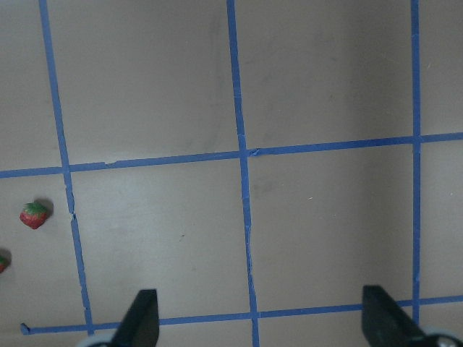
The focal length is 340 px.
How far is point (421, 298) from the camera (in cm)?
48.6
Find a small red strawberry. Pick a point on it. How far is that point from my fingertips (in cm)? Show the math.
Where the fingertips would meet: at (257, 295), depth ≈ 16.0 cm
Small red strawberry: at (34, 215), depth ≈ 44.3 cm
Forward = object depth - fingertip depth = 44.3 - 16.0 = 28.3 cm
Right of the fingertips ≈ -27.4 cm
Down from the fingertips ≈ -0.4 cm
Total distance = sqrt(forward^2 + right^2 + down^2) = sqrt(28.3^2 + (-27.4)^2 + (-0.4)^2) = 39.4 cm
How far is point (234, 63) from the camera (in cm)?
44.3
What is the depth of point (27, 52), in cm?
44.2
